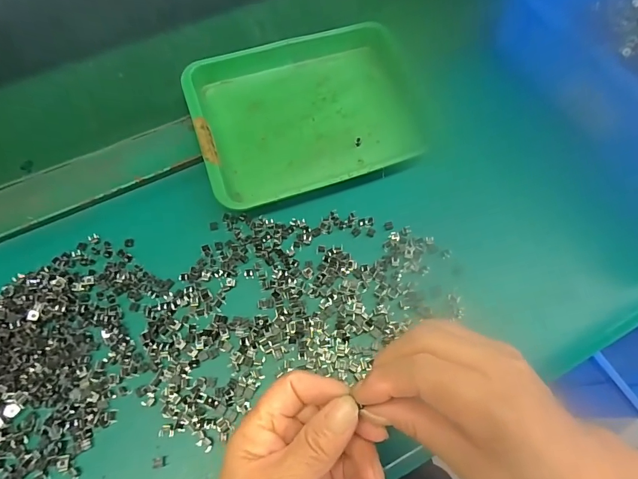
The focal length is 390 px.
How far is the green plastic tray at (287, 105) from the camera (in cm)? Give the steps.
Edge pixels: (198, 143), (405, 81)
True size ≈ 20.8 cm
Apparent size = √((405 − 198)² + (143 − 81)²) = 216 px
Distance = focal length × true size / apparent size = 390 × 20.8 / 216 = 37.6 cm
